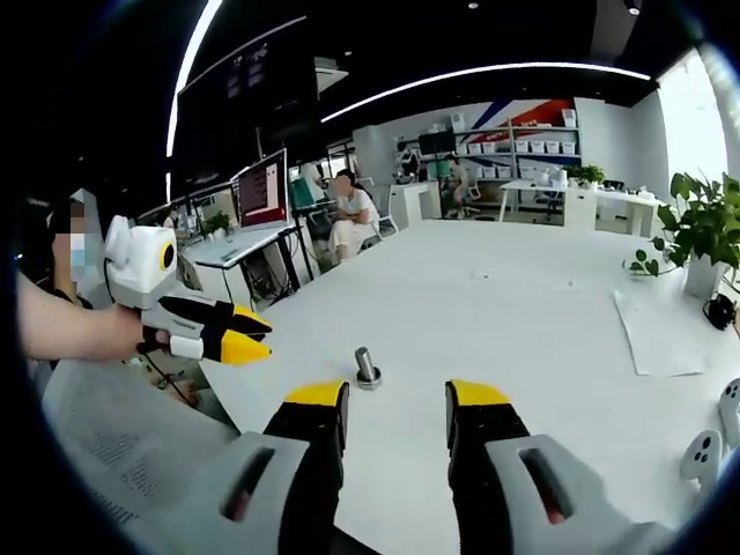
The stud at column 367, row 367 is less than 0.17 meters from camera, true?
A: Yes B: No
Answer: B
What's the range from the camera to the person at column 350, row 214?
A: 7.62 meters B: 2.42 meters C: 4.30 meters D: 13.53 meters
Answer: B
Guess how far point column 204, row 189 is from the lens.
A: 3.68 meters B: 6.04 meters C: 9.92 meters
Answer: A
